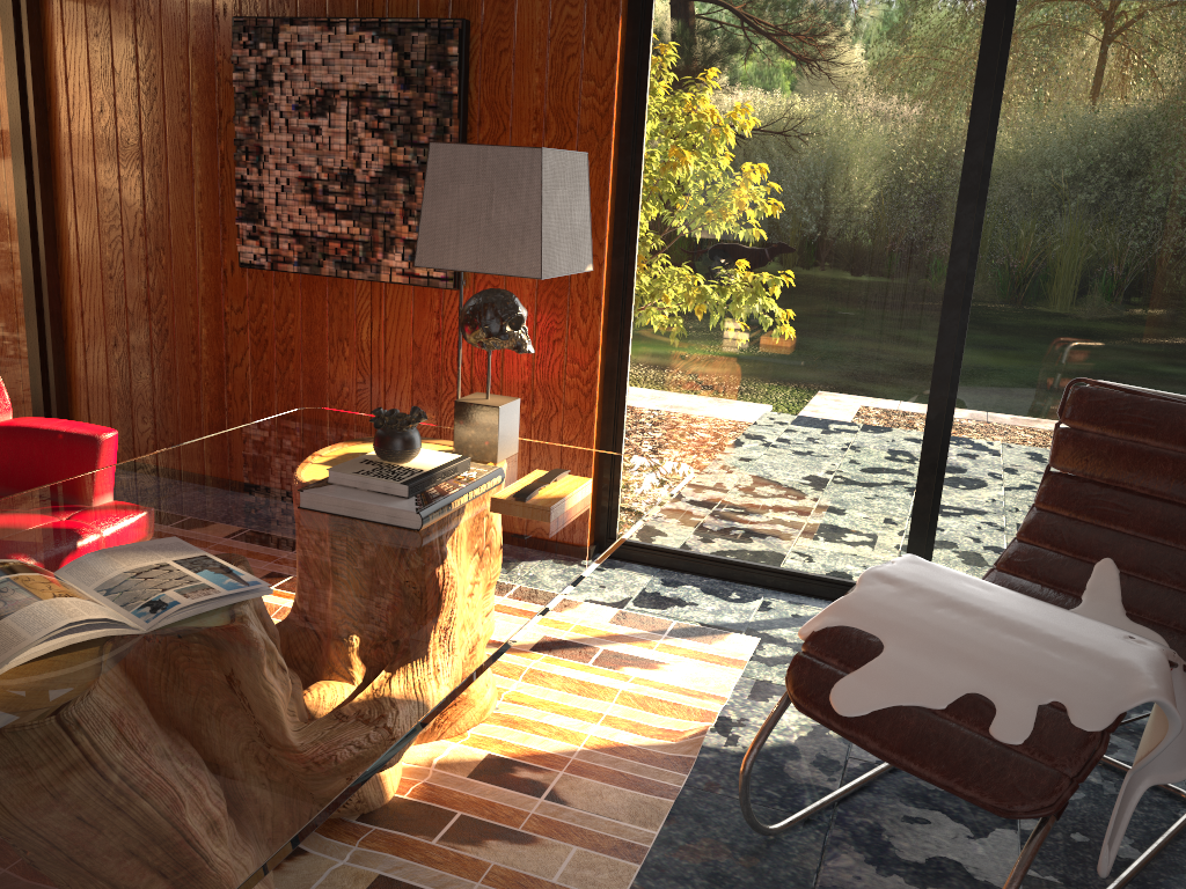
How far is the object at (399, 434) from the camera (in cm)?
217.3
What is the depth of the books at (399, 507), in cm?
217.7
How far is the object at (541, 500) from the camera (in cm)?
218.8
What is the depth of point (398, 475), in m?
2.163
